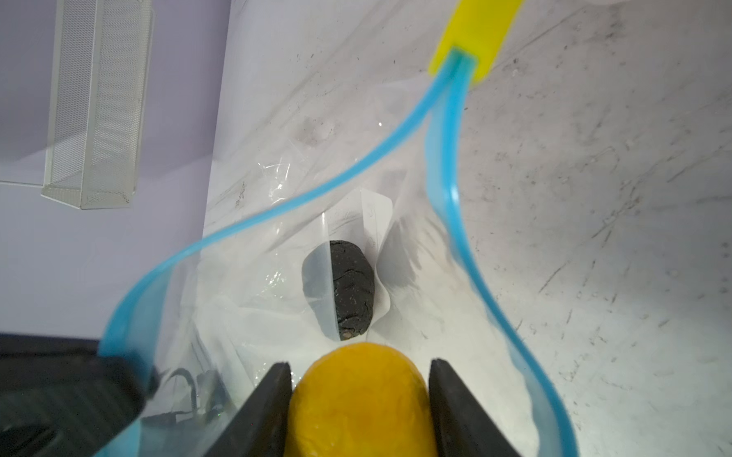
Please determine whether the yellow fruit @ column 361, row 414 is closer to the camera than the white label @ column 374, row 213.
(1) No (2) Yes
2
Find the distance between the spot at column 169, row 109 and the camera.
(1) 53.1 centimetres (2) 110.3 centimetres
1
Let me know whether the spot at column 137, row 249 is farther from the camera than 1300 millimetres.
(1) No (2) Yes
1
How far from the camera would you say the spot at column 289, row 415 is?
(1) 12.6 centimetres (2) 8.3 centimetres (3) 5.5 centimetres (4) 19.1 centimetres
2
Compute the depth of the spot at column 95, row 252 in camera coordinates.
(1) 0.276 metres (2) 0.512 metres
2
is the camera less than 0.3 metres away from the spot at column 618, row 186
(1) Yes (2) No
1
